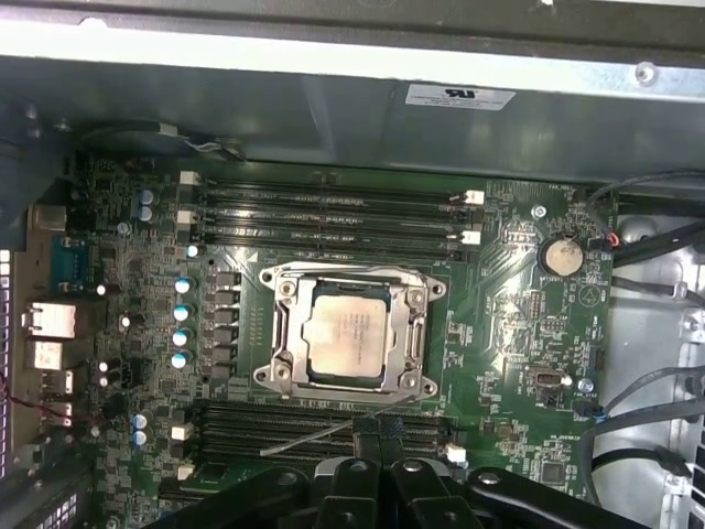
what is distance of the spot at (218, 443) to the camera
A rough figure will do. The depth is 25 cm.
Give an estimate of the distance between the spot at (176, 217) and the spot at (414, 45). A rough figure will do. About 19 cm.
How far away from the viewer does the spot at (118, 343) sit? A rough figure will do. The spot at (118, 343) sits about 25 cm away.
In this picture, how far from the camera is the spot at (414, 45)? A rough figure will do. I'd estimate 9 cm.
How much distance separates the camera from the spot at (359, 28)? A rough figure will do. It's roughly 9 cm from the lens.
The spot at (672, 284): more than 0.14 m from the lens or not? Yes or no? yes
